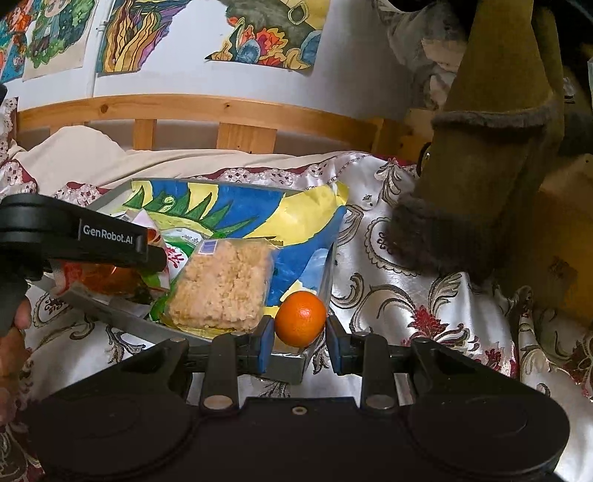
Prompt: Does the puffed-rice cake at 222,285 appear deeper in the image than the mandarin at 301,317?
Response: Yes.

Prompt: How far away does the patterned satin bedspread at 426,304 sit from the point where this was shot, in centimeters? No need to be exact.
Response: 22

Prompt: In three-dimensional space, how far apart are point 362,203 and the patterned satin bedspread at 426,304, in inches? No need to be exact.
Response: 7

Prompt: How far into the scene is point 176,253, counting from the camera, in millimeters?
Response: 273

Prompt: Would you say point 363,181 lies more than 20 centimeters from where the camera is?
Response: Yes.

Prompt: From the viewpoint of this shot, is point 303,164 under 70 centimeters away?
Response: Yes.

